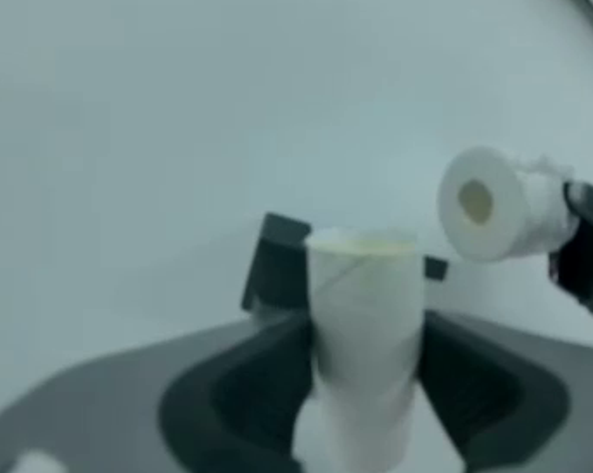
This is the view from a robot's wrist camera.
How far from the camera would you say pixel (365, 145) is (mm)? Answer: Approx. 294 millimeters.
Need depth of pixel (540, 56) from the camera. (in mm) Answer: Approx. 378 millimeters.
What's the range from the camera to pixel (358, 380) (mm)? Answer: Approx. 92 millimeters.
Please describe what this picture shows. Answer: A white roll of paper is positioned between the dark jaws of a gripper, with another white roll to the right, a dark object behind, and a pale wall-like surface in the background.
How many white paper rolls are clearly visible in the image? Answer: Two white paper rolls are clearly visible.
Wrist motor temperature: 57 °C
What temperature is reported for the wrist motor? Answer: 57 °C
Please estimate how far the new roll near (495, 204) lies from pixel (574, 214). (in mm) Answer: Approx. 92 millimeters.
